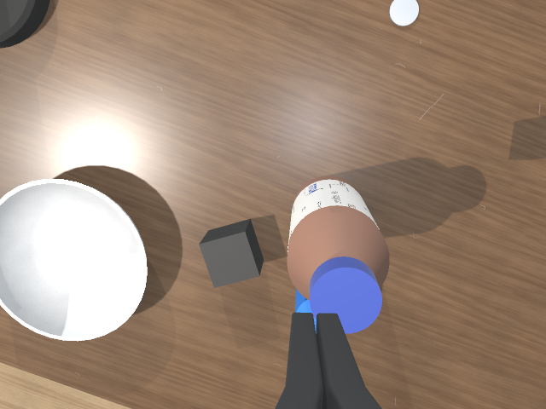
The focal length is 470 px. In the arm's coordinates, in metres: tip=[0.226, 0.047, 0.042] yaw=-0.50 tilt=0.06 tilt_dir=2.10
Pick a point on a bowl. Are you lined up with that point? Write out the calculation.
Bowl: pixel (68, 260)
Spot straight below the gripper: (308, 224)
Error right in the image ≈ -0.182 m
Error up in the image ≈ -0.065 m
Image right, in the arm's axes = (cos(yaw), sin(yaw)) = (cos(-0.50), sin(-0.50)) = (0.878, -0.479)
Image up, in the arm's axes = (-sin(yaw), cos(yaw)) = (0.479, 0.878)
Move = error right × image right + error up × image up = -0.182 × (0.878, -0.479) + (-0.065) × (0.479, 0.878) = (-0.191, 0.030) m
Target = tip + move = (0.226, 0.047) + (-0.191, 0.030) = (0.035, 0.077) m
Length of the move = √((-0.191)² + 0.030²) = 0.193 m
Lined up (within 0.02 m)? 0.193 ≥ 0.02, so no
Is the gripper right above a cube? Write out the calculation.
Cube: pixel (232, 253)
Spot straight below the gripper: (308, 224)
Error right in the image ≈ -0.050 m
Error up in the image ≈ -0.044 m
Image right, in the arm's axes = (cos(yaw), sin(yaw)) = (cos(-0.50), sin(-0.50)) = (0.878, -0.479)
Image up, in the arm's axes = (-sin(yaw), cos(yaw)) = (0.479, 0.878)
Move = error right × image right + error up × image up = -0.050 × (0.878, -0.479) + (-0.044) × (0.479, 0.878) = (-0.065, -0.015) m
Target = tip + move = (0.226, 0.047) + (-0.065, -0.015) = (0.161, 0.032) m
Length of the move = √((-0.065)² + (-0.015)²) = 0.067 m
Lined up (within 0.02 m)? 0.067 ≥ 0.02, so no
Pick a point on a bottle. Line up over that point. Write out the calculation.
Bottle: pixel (337, 252)
Spot straight below the gripper: (308, 224)
Error right in the image ≈ 0.013 m
Error up in the image ≈ -0.005 m
Image right, in the arm's axes = (cos(yaw), sin(yaw)) = (cos(-0.50), sin(-0.50)) = (0.878, -0.479)
Image up, in the arm's axes = (-sin(yaw), cos(yaw)) = (0.479, 0.878)
Move = error right × image right + error up × image up = 0.013 × (0.878, -0.479) + (-0.005) × (0.479, 0.878) = (0.009, -0.011) m
Target = tip + move = (0.226, 0.047) + (0.009, -0.011) = (0.235, 0.036) m
Length of the move = √(0.009² + (-0.011)²) = 0.014 m
Lined up before moving (within 0.02 m)? 0.014 < 0.02, so yes
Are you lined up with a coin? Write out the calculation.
Coin: pixel (403, 12)
Spot straight below the gripper: (308, 224)
Error right in the image ≈ 0.059 m
Error up in the image ≈ 0.117 m
Image right, in the arm's axes = (cos(yaw), sin(yaw)) = (cos(-0.50), sin(-0.50)) = (0.878, -0.479)
Image up, in the arm's axes = (-sin(yaw), cos(yaw)) = (0.479, 0.878)
Move = error right × image right + error up × image up = 0.059 × (0.878, -0.479) + 0.117 × (0.479, 0.878) = (0.108, 0.074) m
Target = tip + move = (0.226, 0.047) + (0.108, 0.074) = (0.334, 0.121) m
Length of the move = √(0.108² + 0.074²) = 0.131 m
Lined up (within 0.02 m)? 0.131 ≥ 0.02, so no
